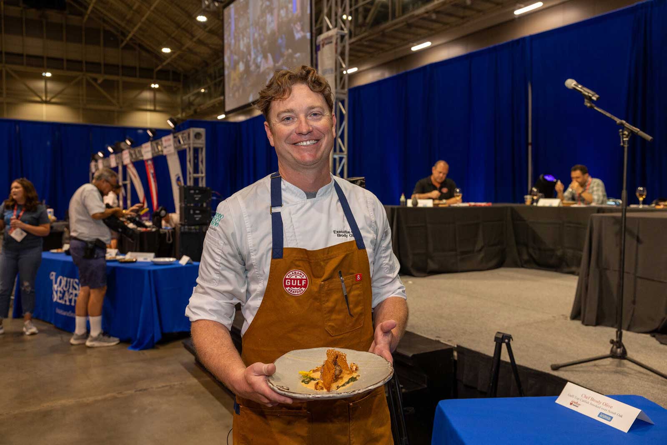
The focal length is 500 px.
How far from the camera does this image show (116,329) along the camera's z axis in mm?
4273

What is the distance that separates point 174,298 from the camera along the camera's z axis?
408 cm

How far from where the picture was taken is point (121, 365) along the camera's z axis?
366 cm

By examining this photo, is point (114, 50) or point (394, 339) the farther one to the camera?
point (114, 50)

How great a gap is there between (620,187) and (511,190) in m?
1.76

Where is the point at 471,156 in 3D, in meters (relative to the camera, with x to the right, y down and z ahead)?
(2.48, -1.19, 9.06)

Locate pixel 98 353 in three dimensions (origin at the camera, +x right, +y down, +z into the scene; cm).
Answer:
(-184, 102, 395)

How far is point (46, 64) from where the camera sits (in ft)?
51.3

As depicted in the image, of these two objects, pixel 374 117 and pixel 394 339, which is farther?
pixel 374 117

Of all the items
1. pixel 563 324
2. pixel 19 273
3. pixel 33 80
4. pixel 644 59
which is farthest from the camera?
pixel 33 80

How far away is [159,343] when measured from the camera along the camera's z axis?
4250 millimetres

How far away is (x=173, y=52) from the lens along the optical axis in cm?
1630

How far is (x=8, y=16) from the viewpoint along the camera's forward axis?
15.0 metres

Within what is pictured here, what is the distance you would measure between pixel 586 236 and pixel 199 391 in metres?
2.76

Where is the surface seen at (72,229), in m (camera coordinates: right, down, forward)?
(-2.07, 0.05, 3.99)

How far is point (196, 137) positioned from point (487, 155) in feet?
16.2

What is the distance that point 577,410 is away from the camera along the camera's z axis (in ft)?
3.86

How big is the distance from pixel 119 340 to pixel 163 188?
1319cm

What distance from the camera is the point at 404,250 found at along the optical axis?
544cm

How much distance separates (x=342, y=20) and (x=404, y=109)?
7.89 ft

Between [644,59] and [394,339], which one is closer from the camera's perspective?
[394,339]

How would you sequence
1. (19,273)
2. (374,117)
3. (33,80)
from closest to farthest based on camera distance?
(19,273)
(374,117)
(33,80)

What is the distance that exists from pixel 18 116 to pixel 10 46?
2048 mm
